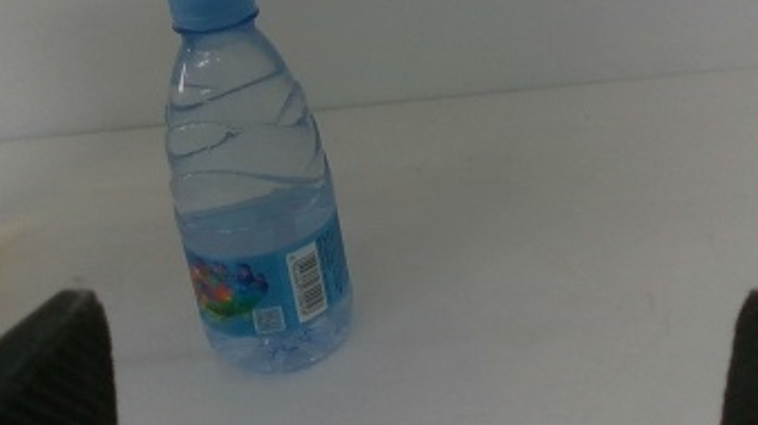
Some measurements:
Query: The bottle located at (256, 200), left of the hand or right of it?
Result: That's left.
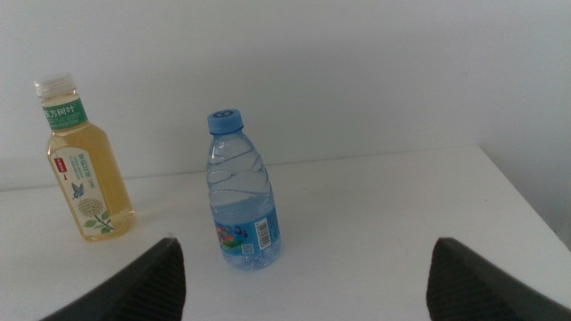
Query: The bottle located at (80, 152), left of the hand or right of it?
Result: That's left.
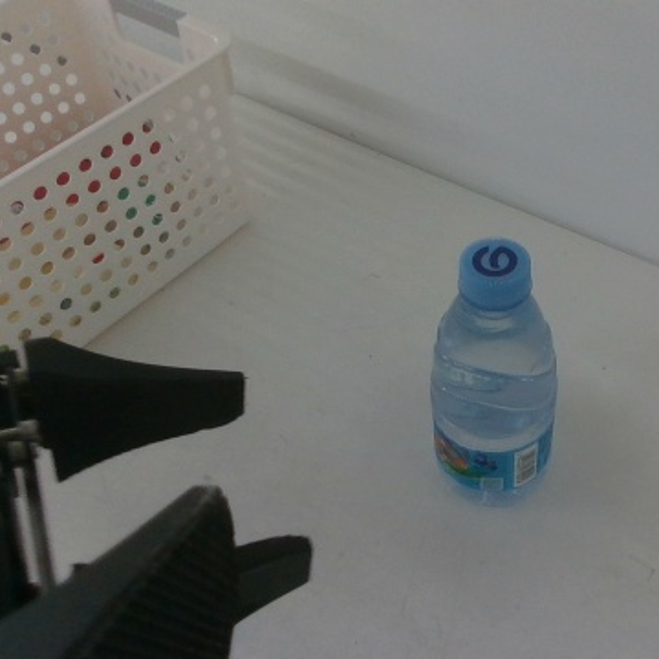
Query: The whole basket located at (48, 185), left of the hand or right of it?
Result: That's left.
